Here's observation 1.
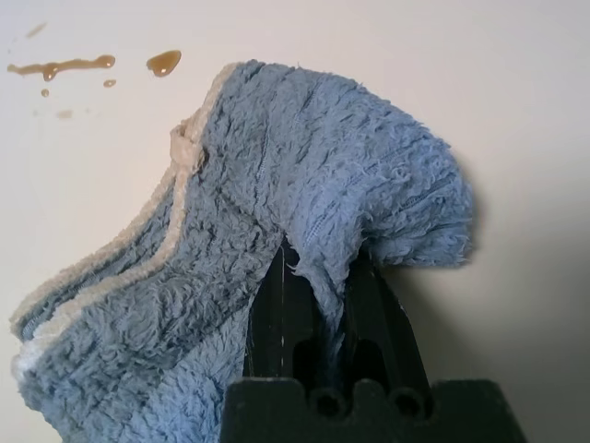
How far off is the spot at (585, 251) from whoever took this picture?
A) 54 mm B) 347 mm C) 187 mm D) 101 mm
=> D
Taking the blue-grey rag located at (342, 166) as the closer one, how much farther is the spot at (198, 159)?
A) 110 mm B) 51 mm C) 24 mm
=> C
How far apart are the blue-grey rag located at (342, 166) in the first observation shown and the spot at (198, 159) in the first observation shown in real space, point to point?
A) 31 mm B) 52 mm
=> B
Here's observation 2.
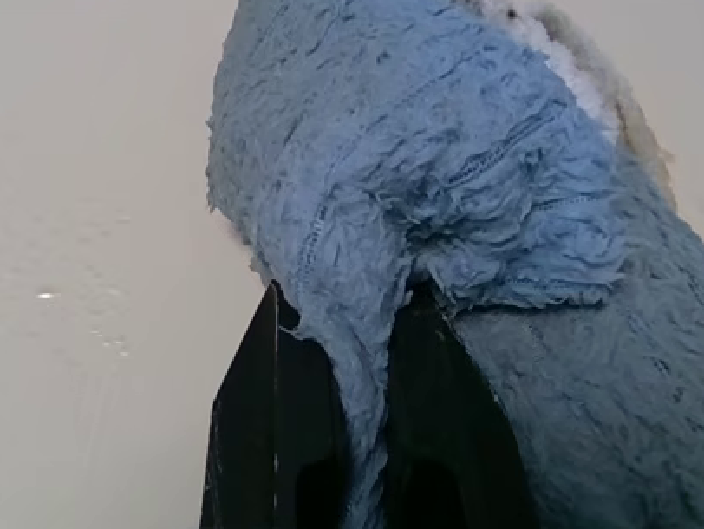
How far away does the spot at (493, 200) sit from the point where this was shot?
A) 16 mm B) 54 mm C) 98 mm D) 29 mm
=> C
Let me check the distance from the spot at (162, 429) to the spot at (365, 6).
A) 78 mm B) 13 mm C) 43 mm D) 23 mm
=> A
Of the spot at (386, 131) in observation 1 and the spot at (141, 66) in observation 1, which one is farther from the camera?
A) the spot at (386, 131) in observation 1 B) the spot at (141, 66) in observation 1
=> B
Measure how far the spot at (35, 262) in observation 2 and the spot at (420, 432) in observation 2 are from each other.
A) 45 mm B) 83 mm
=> B
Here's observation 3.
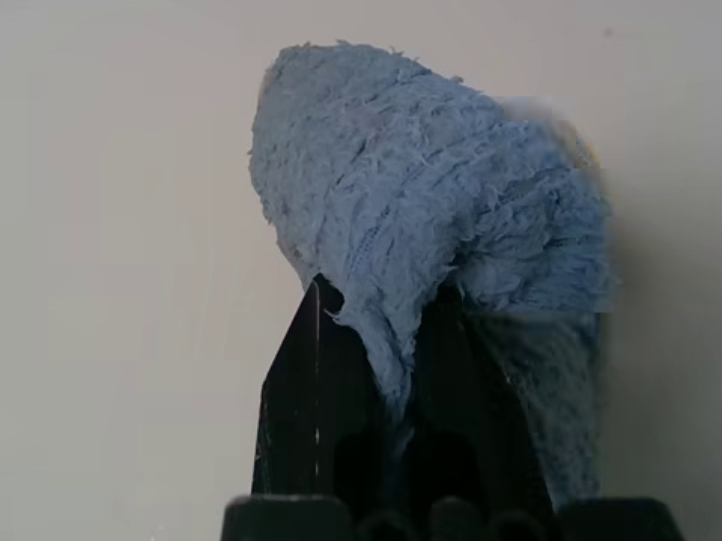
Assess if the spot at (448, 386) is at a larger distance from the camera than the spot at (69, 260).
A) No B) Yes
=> A
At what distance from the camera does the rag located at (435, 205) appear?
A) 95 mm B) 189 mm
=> A
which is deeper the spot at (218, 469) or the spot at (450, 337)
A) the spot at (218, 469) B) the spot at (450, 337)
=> A
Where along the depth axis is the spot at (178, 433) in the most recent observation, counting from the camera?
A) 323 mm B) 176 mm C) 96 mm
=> B
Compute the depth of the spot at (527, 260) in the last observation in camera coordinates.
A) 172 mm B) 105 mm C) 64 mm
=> B
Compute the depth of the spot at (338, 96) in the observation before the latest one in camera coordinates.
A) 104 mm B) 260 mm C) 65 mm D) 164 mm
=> A
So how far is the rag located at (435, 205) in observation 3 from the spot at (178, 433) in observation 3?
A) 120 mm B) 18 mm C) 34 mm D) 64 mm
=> A
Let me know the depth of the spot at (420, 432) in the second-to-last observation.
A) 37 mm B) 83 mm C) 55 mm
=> B
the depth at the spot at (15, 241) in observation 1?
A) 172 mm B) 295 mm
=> A
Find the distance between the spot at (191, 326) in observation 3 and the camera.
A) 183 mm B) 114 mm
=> A
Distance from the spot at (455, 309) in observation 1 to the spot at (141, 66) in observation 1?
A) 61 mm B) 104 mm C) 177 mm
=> C
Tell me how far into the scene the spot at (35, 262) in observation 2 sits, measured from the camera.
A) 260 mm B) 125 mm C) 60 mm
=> B
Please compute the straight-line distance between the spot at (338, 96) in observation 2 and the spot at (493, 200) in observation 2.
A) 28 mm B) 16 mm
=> A
